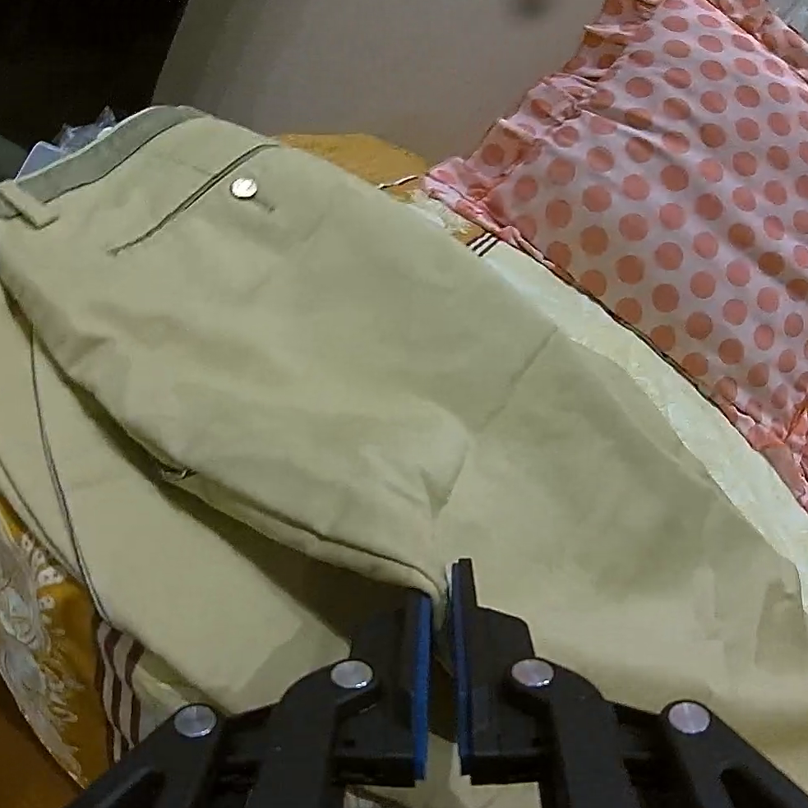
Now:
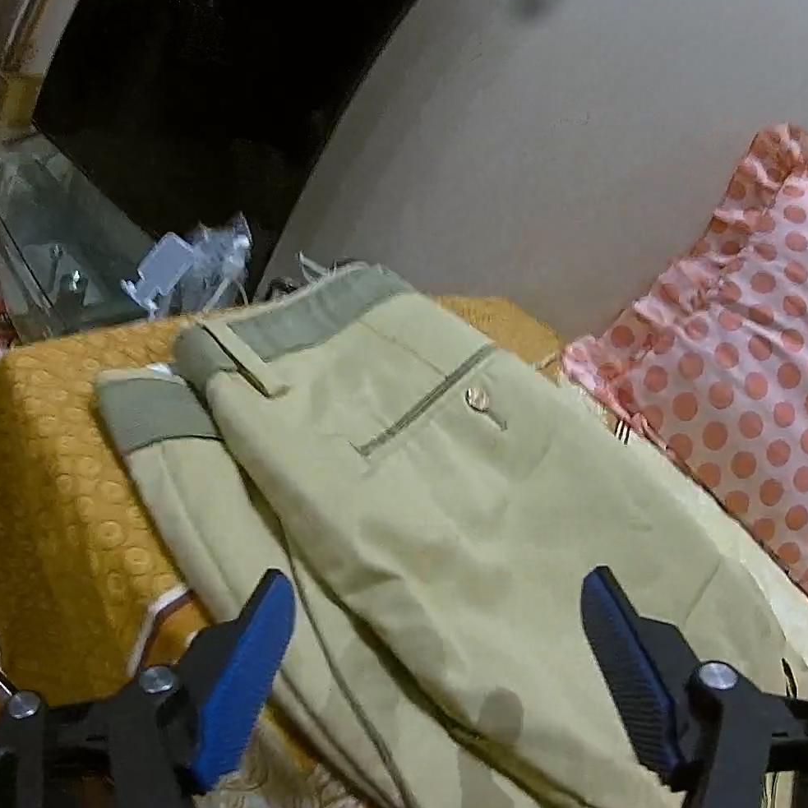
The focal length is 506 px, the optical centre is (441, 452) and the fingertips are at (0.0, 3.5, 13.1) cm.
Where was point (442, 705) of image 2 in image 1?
[150, 449]
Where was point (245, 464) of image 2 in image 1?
[8, 285]
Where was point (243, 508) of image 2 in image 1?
[1, 320]
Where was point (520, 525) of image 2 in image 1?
[283, 294]
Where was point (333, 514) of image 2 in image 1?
[64, 302]
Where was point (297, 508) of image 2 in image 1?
[37, 306]
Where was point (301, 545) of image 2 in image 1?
[42, 338]
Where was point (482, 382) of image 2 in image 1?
[250, 174]
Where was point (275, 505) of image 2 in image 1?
[25, 310]
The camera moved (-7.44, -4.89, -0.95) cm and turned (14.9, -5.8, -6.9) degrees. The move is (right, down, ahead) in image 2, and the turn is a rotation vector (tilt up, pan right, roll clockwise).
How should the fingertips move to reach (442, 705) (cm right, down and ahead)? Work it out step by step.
Match in image 1: (150, 449)
Lens distortion: too large to triangulate
Depth: about 13.7 cm
Right of the camera: about 0.0 cm
Down from the camera: about 7.5 cm
Offset = (right, down, depth) - fingertips = (0.0, 7.5, 13.7) - (0.0, 3.5, 13.1) = (0.0, 4.0, 0.6) cm
Would the fingertips close on that exact spot? no
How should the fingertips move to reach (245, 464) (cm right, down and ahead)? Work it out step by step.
Match in image 1: (8, 285)
Lens distortion: too large to triangulate
Depth: about 17.0 cm
Right of the camera: about -7.0 cm
Down from the camera: about 0.4 cm
Offset = (right, down, depth) - fingertips = (-7.0, 0.4, 17.0) - (0.0, 3.5, 13.1) = (-7.0, -3.1, 3.9) cm
Would the fingertips close on that exact spot? no
